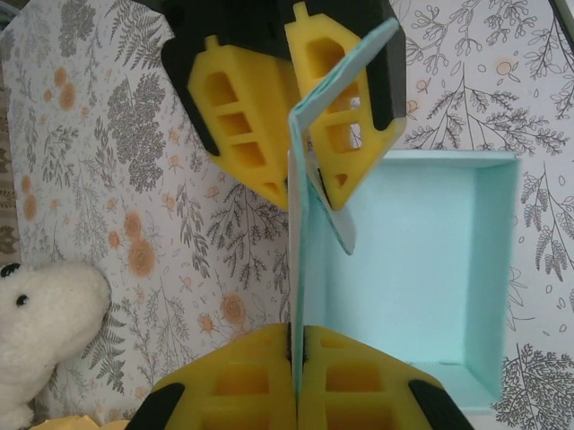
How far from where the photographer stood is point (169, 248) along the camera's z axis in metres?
0.39

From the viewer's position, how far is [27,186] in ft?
1.78

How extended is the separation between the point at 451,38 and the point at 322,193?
21.4cm

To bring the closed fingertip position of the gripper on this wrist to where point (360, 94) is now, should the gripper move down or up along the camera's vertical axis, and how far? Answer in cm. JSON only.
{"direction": "up", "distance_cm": 6.8}

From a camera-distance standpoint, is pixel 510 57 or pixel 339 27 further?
pixel 510 57

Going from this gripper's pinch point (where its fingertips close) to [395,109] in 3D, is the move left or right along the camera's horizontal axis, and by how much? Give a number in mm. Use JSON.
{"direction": "right", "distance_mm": 28}

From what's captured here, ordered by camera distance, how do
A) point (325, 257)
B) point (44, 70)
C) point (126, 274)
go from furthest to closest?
1. point (44, 70)
2. point (126, 274)
3. point (325, 257)

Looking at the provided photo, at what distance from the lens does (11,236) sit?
0.57m

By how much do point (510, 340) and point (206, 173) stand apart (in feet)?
0.98

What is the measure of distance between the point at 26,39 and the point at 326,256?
25.74 inches

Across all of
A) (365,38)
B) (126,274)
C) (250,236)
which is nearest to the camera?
(365,38)

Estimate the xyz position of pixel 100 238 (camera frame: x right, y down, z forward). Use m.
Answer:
(-0.245, 0.030, 0.447)

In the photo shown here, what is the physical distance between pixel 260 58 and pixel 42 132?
0.56 meters

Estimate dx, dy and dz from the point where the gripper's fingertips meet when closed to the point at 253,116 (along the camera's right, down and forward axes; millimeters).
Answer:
(-13, -66, 17)

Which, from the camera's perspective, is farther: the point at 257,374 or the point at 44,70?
the point at 44,70

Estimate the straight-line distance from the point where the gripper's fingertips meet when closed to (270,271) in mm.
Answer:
231

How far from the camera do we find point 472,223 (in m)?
0.22

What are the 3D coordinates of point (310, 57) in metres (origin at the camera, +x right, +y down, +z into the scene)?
(0.006, -0.043, 0.095)

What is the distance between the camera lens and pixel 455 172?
0.22m

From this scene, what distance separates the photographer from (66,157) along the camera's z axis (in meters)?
0.49

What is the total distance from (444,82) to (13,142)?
655mm

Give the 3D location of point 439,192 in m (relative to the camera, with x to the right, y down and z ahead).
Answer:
(0.096, -0.015, 0.222)

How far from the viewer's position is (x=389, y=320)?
23.0cm

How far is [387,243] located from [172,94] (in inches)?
12.04

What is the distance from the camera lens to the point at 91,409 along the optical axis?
43.7cm

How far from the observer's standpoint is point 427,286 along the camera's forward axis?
228 mm

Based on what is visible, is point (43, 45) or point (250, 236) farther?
point (43, 45)
